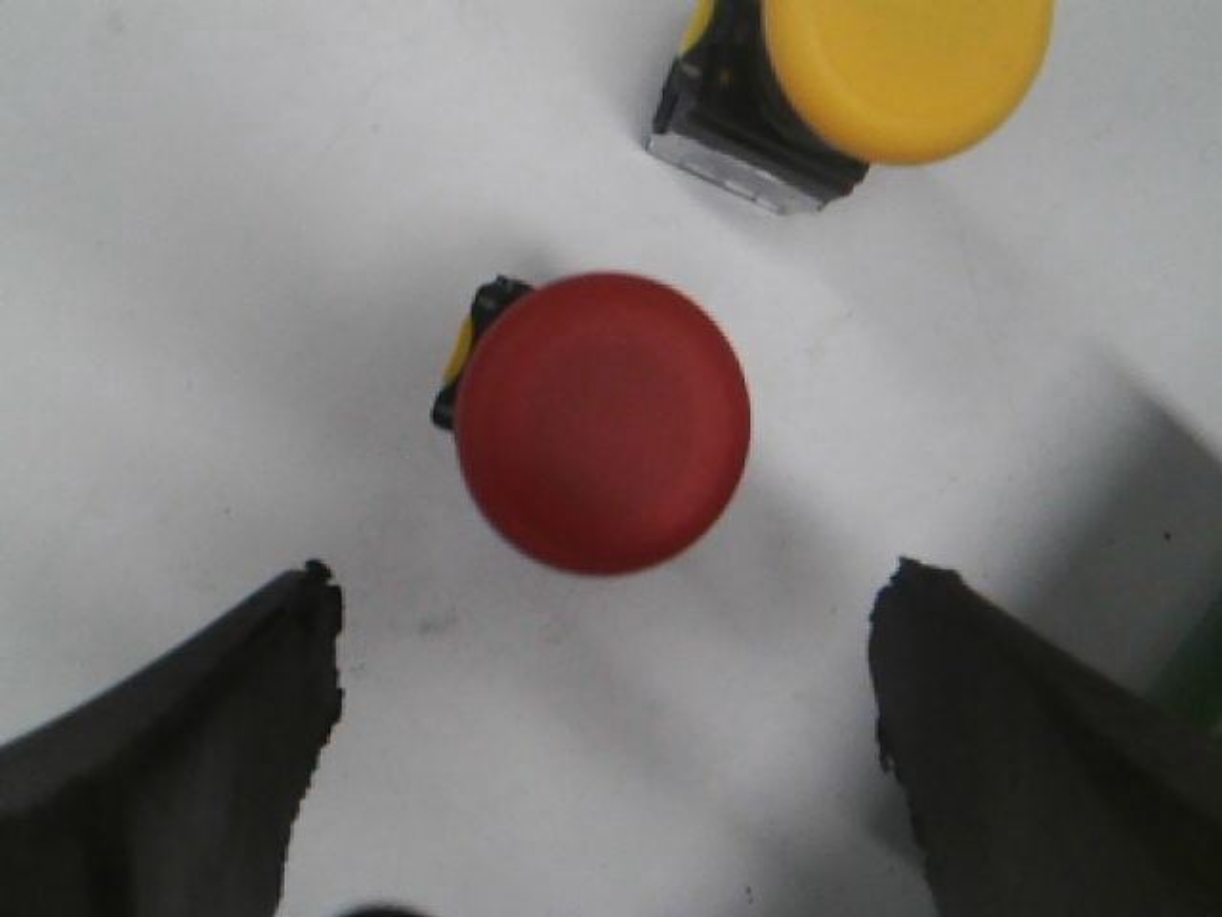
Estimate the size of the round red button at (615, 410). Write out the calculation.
True size ≈ 3.8 cm
Edge pixels: (498, 529), (707, 319)
Apparent size = √((707 - 498)² + (529 - 319)²) = 296 px
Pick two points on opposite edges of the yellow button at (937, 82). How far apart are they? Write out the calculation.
True size ≈ 3.4 cm
Edge pixels: (778, 82), (1032, 82)
Apparent size = 1032 - 778 = 254 px
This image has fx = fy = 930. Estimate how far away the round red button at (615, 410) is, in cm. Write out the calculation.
Distance = focal length × true size / apparent size = 930 × 3.8 / 296 = 11.9 cm
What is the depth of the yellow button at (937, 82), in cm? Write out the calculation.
Distance = focal length × true size / apparent size = 930 × 3.4 / 254 = 12.4 cm
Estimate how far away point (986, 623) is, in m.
0.098
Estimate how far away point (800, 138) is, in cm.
14.8
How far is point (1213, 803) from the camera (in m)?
0.065
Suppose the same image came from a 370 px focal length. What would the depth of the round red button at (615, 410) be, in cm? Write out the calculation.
Distance = focal length × true size / apparent size = 370 × 3.8 / 296 = 4.8 cm
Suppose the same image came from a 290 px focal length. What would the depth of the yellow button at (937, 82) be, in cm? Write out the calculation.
Distance = focal length × true size / apparent size = 290 × 3.4 / 254 = 3.9 cm
